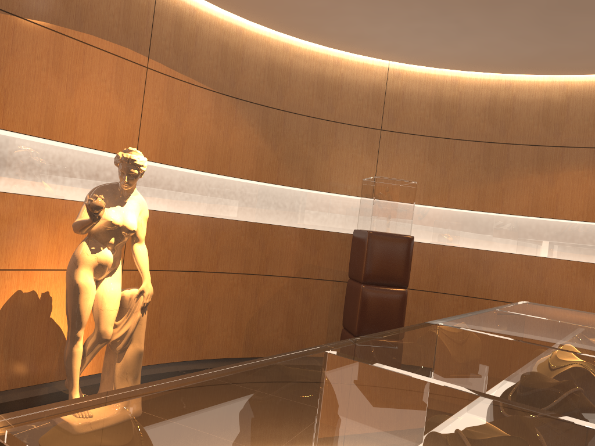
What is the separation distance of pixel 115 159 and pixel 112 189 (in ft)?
0.67

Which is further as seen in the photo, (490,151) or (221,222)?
(490,151)

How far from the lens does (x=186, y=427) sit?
0.55 m

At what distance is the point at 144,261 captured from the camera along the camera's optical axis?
352 cm

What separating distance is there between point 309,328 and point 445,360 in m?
4.45

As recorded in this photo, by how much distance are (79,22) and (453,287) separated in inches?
169

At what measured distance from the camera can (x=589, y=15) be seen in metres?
3.91

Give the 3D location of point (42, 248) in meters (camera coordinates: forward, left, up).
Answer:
(3.64, 1.80, -0.18)

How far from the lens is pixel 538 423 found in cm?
71

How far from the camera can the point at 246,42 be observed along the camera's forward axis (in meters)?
4.91

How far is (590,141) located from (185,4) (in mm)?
4123

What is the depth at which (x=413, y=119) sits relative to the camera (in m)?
5.57

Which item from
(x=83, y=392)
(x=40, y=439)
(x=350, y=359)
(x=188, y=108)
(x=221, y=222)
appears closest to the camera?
(x=40, y=439)

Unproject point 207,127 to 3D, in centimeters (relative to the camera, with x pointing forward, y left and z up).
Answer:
(471, 82, 87)

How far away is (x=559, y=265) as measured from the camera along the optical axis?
5.24 m

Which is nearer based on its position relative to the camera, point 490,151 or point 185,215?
point 185,215

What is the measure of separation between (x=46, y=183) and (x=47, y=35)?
1009 mm

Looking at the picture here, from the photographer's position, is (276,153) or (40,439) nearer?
(40,439)

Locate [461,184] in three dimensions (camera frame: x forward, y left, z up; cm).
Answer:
(554, -177, 41)

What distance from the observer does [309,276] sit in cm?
537

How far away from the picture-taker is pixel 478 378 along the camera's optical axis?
911 mm

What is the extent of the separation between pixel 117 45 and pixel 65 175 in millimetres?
1088

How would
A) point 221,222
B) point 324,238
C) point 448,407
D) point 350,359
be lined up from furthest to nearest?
point 324,238 → point 221,222 → point 350,359 → point 448,407
